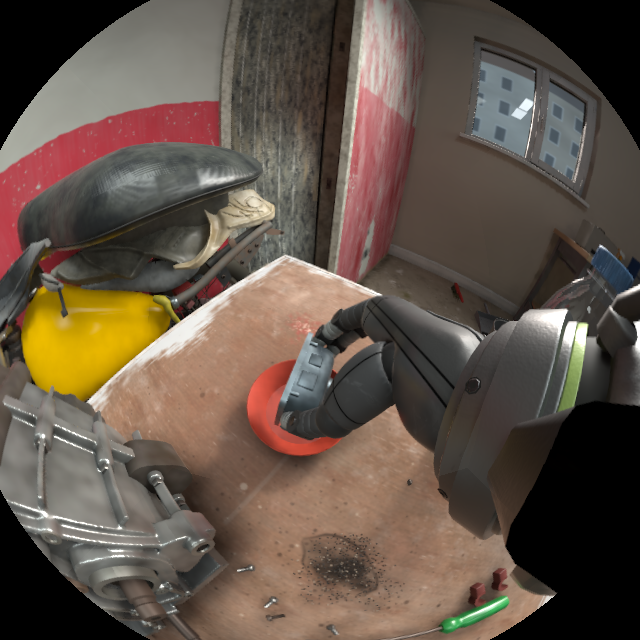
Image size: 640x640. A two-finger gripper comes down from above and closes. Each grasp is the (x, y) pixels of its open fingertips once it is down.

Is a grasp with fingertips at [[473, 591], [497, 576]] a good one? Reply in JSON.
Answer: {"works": false, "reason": "finger_hits_object"}

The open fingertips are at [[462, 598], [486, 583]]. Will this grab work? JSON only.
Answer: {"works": true}

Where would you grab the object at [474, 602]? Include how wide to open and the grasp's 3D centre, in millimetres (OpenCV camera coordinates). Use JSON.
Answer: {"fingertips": [[461, 600], [486, 586]], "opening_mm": 33, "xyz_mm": [146, 259, 39]}

